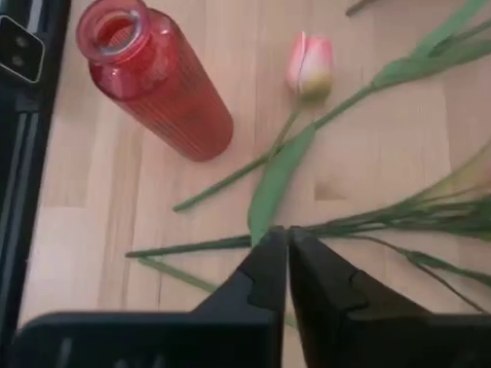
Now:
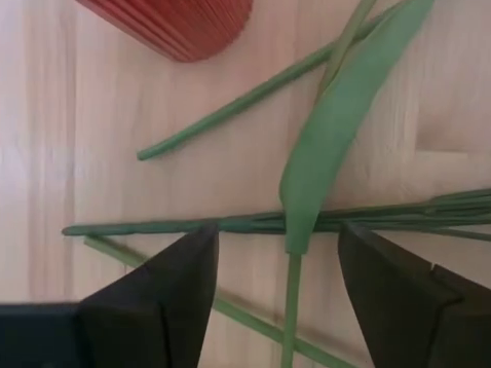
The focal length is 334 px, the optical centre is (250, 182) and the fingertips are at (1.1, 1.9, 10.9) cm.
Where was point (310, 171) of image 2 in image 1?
[262, 210]
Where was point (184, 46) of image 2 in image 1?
[199, 153]
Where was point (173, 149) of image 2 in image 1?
[192, 206]
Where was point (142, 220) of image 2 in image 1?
[171, 246]
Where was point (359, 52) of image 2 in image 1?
[281, 156]
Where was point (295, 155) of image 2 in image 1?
[254, 203]
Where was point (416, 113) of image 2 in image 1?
[313, 182]
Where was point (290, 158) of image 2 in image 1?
[250, 205]
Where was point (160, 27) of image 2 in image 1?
[188, 143]
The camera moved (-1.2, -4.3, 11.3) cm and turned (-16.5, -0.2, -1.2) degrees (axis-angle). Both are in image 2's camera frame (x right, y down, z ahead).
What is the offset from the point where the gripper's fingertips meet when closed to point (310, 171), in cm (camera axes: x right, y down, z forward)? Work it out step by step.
In image 1: (262, 210)
Lens distortion: small
Without the rotation = (262, 210) rotated by (16.5, 0.2, 1.2) degrees = (264, 113)
Disparity in y = 113 − 171 = -58 px
Pixels from centre = 113 − 182 = -69 px
Depth = (focal length × move down − pixels from centre × move ahead) / disparity = (334 × (-4.3) − (-69) × 11.3) / (-58) = (-1436.2 − (-779.7)) / (-58) = -656.5 / (-58) = 11.3 cm
Right of the camera = (x − centre x) × depth / focal length = (310 − 250) × 11.3 / 334 = 2.0 cm
Down from the camera = (y − centre y) × depth / focal length = (171 − 182) × 11.3 / 334 = -0.4 cm
From the fingertips = (right, down, depth) − fingertips = (2.0, -0.4, 11.3) − (1.1, 1.9, 10.9) = (0.9, -2.3, 0.4) cm
Between the fingers? no
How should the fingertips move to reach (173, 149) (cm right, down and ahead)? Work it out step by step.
In image 1: (192, 206)
Lens distortion: small
Without the rotation = (192, 206) rotated by (16.5, 0.2, 1.2) degrees = (192, 107)
Disparity in y = 107 − 149 = -42 px
Pixels from centre = 107 − 182 = -75 px
Depth = (focal length × move down − pixels from centre × move ahead) / disparity = (334 × (-4.3) − (-75) × 11.3) / (-42) = (-1436.2 − (-847.5)) / (-42) = -588.7 / (-42) = 14.0 cm
Right of the camera = (x − centre x) × depth / focal length = (173 − 250) × 14.0 / 334 = -3.2 cm
Down from the camera = (y − centre y) × depth / focal length = (149 − 182) × 14.0 / 334 = -1.4 cm
From the fingertips = (right, down, depth) − fingertips = (-3.2, -1.4, 14.0) − (1.1, 1.9, 10.9) = (-4.3, -3.3, 3.1) cm
Between the fingers? no
